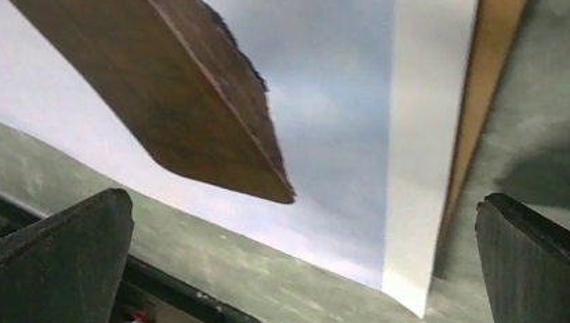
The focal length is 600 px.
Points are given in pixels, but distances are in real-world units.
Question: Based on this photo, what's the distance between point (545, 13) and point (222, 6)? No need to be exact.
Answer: In the real scene, point (545, 13) and point (222, 6) are separated by 0.08 m, point to point.

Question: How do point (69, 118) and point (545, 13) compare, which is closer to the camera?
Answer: In the comparison between point (69, 118) and point (545, 13), the closer to the camera is point (545, 13).

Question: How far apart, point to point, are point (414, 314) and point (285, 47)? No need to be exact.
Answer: Going straight from point (414, 314) to point (285, 47) covers 0.13 m.

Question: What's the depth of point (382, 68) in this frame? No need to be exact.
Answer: The distance from the camera to point (382, 68) comes out to 0.14 m.

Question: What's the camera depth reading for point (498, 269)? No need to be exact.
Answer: The range from the camera to point (498, 269) is 0.13 m.

